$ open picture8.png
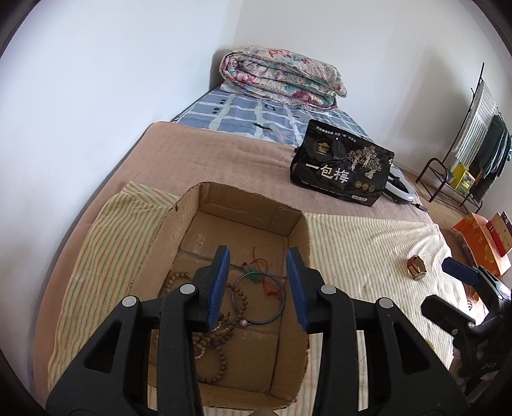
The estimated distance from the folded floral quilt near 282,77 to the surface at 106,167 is 98.0 cm.
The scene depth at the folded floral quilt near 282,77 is 93.1 cm.
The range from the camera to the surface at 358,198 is 43.5 cm.
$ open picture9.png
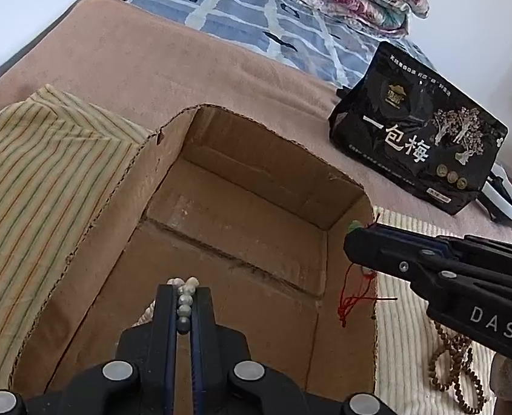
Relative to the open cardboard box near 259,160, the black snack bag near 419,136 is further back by 13.9 cm.
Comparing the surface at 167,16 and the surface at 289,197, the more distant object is the surface at 167,16.
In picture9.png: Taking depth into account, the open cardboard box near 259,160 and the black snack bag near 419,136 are 26.1 cm apart.
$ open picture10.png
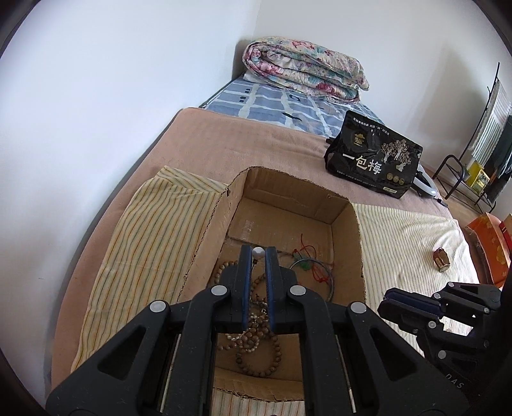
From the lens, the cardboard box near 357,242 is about 21.9 cm away.
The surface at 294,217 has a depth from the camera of 30.1 cm.
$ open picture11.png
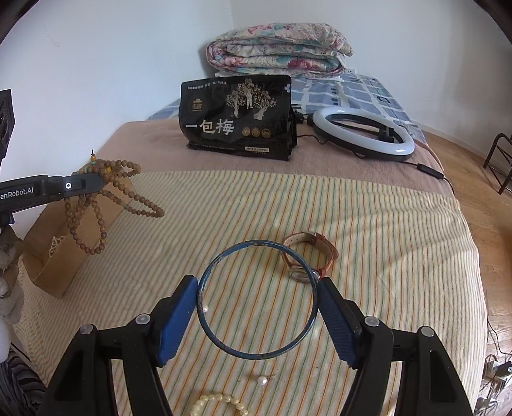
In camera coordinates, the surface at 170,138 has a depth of 49.7 cm.
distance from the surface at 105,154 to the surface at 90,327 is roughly 63.4 cm
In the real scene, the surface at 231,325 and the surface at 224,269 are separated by 6.6 cm, point to point.
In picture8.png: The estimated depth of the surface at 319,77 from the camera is 88.4 cm.
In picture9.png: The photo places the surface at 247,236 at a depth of 29.6 cm.
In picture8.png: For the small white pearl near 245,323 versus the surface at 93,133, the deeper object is the surface at 93,133.
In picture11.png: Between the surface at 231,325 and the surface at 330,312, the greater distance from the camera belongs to the surface at 231,325.
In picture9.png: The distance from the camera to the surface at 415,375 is 28.8 cm.
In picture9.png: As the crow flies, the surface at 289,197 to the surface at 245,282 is 9.5 cm.
